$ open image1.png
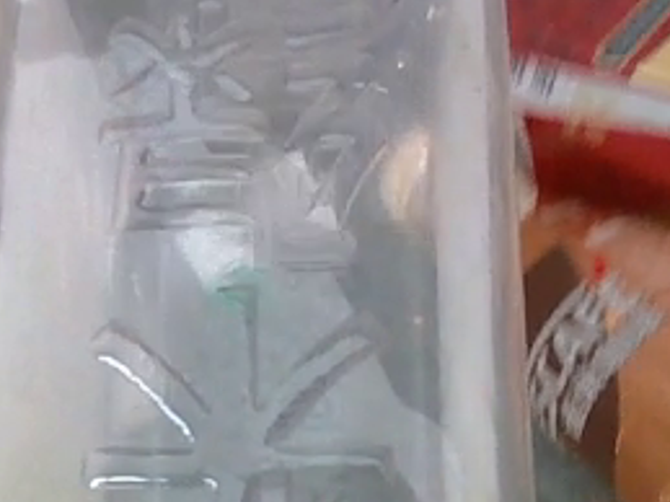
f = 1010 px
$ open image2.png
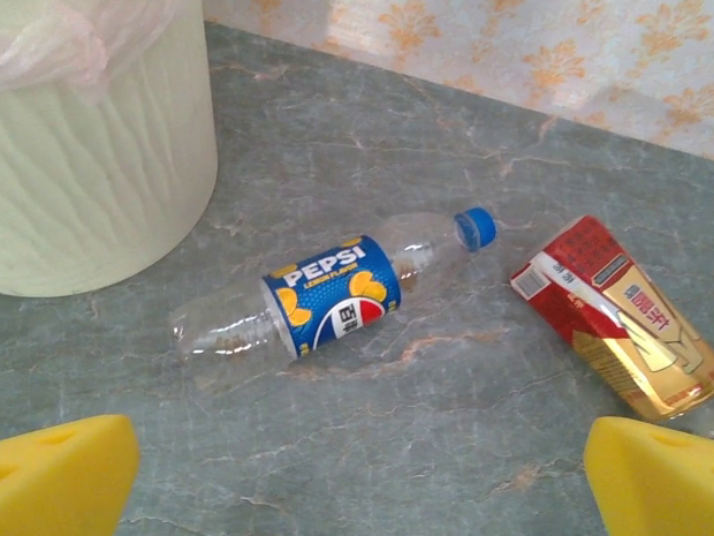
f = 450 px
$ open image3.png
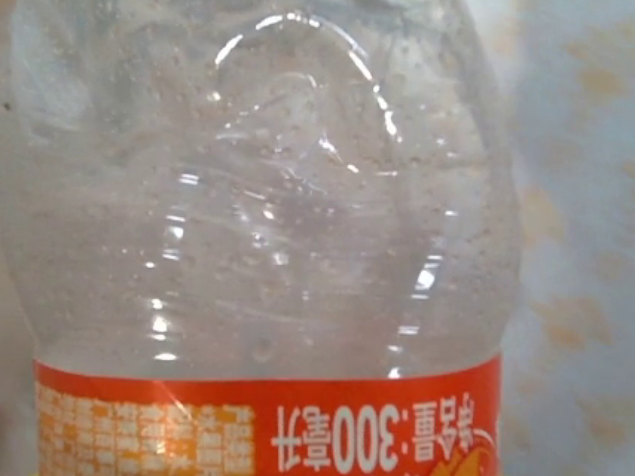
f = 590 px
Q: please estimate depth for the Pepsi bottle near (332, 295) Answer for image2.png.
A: 277 millimetres
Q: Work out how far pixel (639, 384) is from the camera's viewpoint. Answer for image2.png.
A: 295 millimetres
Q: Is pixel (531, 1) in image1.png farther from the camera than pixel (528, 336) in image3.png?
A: no
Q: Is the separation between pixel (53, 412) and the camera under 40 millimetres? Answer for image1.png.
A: no
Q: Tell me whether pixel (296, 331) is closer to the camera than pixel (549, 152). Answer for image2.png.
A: yes
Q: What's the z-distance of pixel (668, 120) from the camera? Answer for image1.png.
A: 241 millimetres
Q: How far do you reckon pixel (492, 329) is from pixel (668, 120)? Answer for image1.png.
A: 172 millimetres
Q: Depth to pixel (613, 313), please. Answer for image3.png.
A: 462 millimetres
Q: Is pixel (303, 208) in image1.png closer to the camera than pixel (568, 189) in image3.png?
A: yes
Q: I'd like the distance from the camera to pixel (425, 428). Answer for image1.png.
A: 82 millimetres
